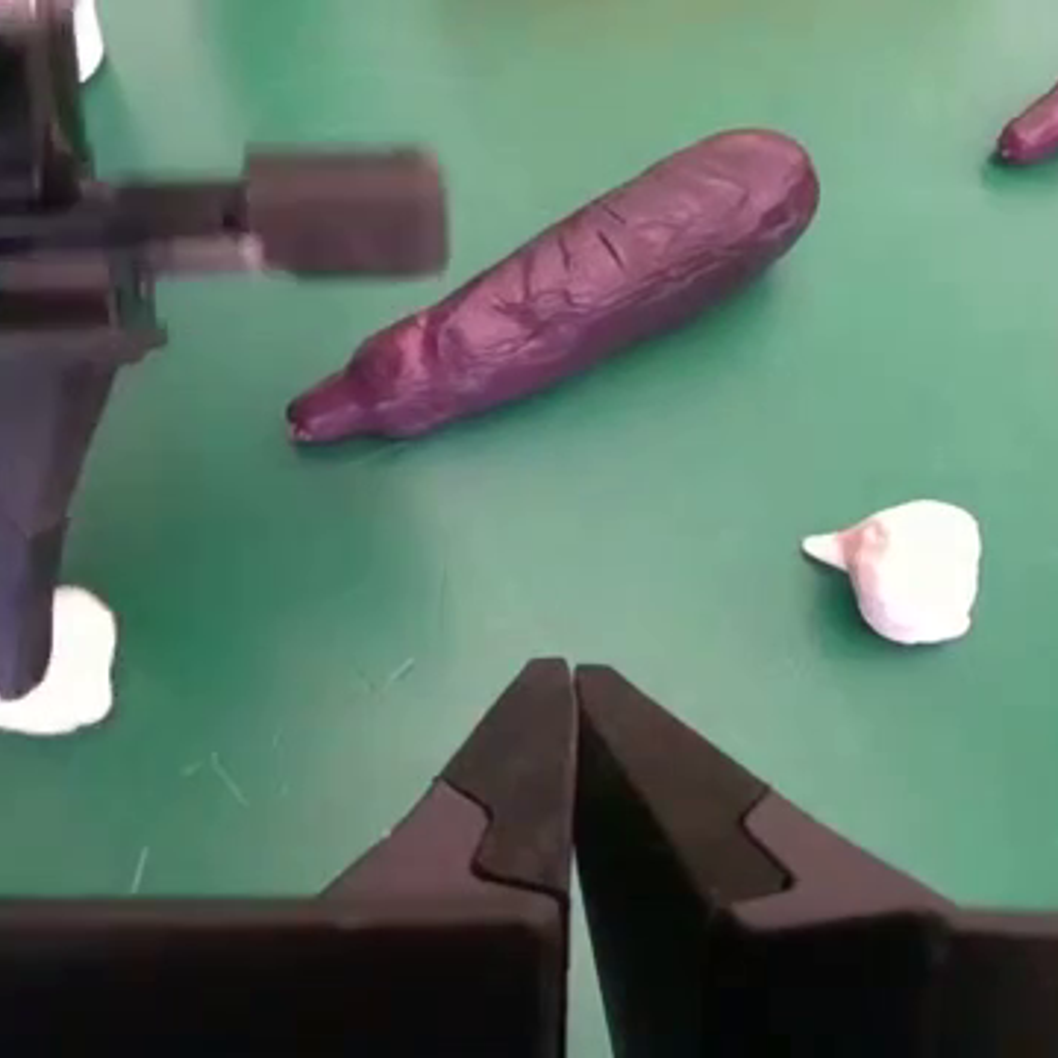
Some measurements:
If the two vertical halves of the frame changed places, would the long purple eggplant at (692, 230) be found to the left of the centre line? yes
Is it true that the long purple eggplant is anywhere but the right half of the image? no
